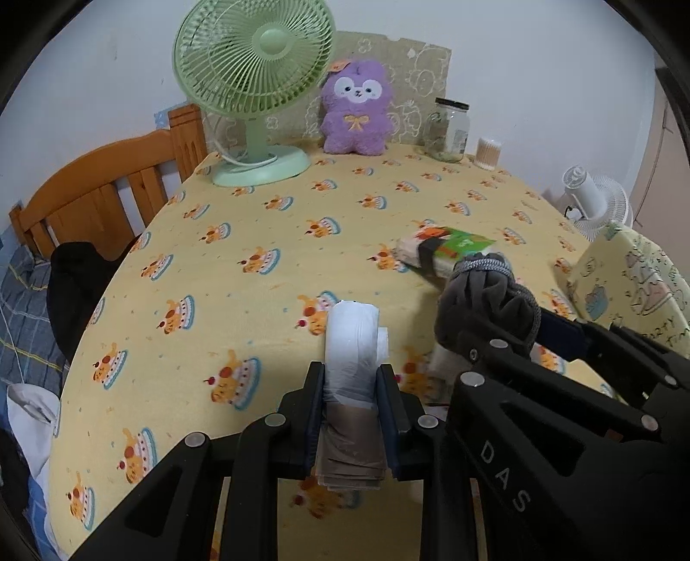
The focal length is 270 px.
Question: What's the spatial distance between the surface at <155, 252> and the surface at <468, 384>?
Answer: 31.1 cm.

Question: More than 15 cm between the camera and the surface at <397, 415>? (yes/no)
Answer: No.

Question: Need the farther of the surface at <268, 277> and the surface at <468, 384> from the camera.
Answer: The surface at <268, 277>.

Question: What's the spatial distance between the surface at <268, 277> and the surface at <397, 415>?
Answer: 17.0 cm.

Question: Depth to the surface at <308, 262>, please.
Answer: 22.8 cm.

Question: Say which is nearer to the lens: the surface at <539, 165> or the surface at <155, 252>.
Answer: The surface at <155, 252>.

